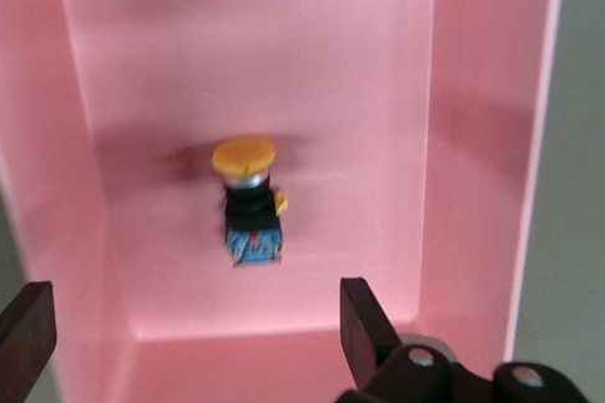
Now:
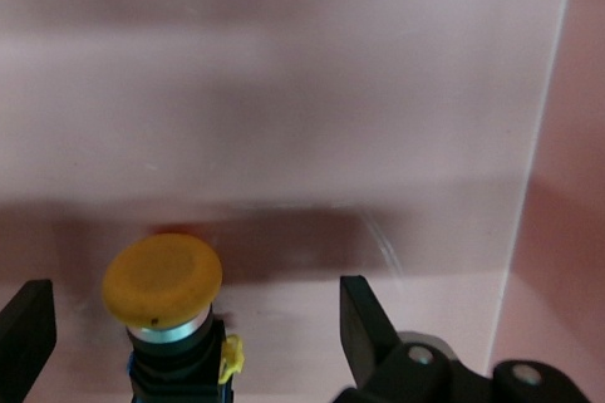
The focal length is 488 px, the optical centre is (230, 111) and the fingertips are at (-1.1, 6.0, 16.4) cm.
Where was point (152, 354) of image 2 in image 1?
[238, 196]
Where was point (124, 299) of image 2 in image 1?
[224, 164]
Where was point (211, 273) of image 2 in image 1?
[268, 150]
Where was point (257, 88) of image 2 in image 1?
[281, 52]
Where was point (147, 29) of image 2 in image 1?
[221, 23]
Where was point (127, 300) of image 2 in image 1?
[226, 164]
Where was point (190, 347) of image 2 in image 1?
[258, 192]
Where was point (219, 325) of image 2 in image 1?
[270, 190]
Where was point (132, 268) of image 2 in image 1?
[227, 149]
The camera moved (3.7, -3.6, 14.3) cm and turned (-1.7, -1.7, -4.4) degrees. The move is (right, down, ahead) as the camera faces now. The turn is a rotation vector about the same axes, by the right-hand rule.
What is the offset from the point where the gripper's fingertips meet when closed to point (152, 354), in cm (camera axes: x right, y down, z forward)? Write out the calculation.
Same point in image 1: (238, 196)
Lens distortion: small
Without the rotation = (238, 196) rotated by (1.7, 1.7, 4.4) degrees = (246, 182)
Disparity in y = 182 - 354 = -172 px
Pixels from centre = 182 - 111 = 71 px
Depth = (focal length · move down - pixels from centre · move ahead) / disparity = (488 · (-3.6) - 71 · 14.3) / (-172) = (-1756.8 - 1015.3) / (-172) = -2772.1 / (-172) = 16.1 cm
Right of the camera = (x - centre x) · depth / focal length = (152 - 230) · 16.1 / 488 = -2.6 cm
Down from the camera = (y - centre y) · depth / focal length = (354 - 111) · 16.1 / 488 = 8.0 cm
Offset = (right, down, depth) - fingertips = (-2.6, 8.0, 16.1) - (-1.1, 6.0, 16.4) = (-1.5, 2.0, -0.3) cm
Is that point where the fingertips would close? no
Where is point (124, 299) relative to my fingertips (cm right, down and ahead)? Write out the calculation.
Same point in image 1: (224, 164)
Lens distortion: small
Without the rotation = (224, 164) rotated by (1.7, 1.7, 4.4) degrees = (235, 149)
Disparity in y = 149 - 299 = -150 px
Pixels from centre = 149 - 111 = 38 px
Depth = (focal length · move down - pixels from centre · move ahead) / disparity = (488 · (-3.6) - 38 · 14.3) / (-150) = (-1756.8 - 543.4) / (-150) = -2300.2 / (-150) = 15.3 cm
Right of the camera = (x - centre x) · depth / focal length = (124 - 230) · 15.3 / 488 = -3.3 cm
Down from the camera = (y - centre y) · depth / focal length = (299 - 111) · 15.3 / 488 = 5.9 cm
Offset = (right, down, depth) - fingertips = (-3.3, 5.9, 15.3) - (-1.1, 6.0, 16.4) = (-2.2, -0.1, -1.1) cm
Is that point where the fingertips would close? maybe
